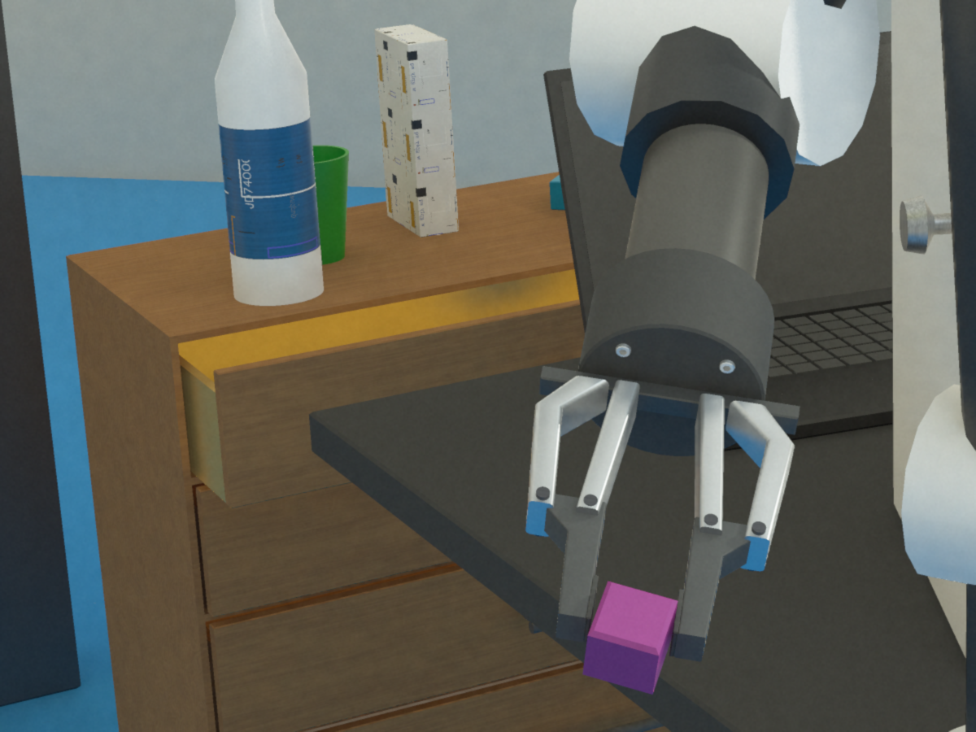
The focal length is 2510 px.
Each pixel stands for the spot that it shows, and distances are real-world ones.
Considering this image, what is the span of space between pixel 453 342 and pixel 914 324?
737mm

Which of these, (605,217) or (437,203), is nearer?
(605,217)

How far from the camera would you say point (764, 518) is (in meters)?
0.78

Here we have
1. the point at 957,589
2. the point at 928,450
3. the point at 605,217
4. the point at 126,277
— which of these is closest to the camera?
the point at 928,450

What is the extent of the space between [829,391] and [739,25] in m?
0.73

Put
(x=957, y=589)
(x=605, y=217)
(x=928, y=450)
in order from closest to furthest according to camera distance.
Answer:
(x=928, y=450), (x=957, y=589), (x=605, y=217)

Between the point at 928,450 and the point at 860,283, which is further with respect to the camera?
the point at 860,283

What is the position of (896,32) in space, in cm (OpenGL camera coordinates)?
(21.9, 17.9, -134.6)

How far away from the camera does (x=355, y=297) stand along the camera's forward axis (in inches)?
82.65

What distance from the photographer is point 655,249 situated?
848mm

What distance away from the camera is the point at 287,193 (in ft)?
6.77

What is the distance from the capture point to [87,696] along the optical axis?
2.83m

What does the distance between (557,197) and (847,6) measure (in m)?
1.39

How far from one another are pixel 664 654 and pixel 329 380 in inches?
49.26

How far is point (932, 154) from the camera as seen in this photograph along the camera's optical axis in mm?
1259

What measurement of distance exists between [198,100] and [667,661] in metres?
3.93

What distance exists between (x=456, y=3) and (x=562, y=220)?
2594 millimetres

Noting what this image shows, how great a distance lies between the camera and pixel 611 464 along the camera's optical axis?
79.4 cm

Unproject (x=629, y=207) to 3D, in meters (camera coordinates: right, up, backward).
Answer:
(0.098, 0.110, -1.748)

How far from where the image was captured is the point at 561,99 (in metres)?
1.74

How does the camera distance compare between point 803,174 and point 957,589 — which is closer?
point 957,589

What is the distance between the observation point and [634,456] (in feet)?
5.09

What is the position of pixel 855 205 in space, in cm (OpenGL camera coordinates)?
(26.2, 11.5, -179.1)
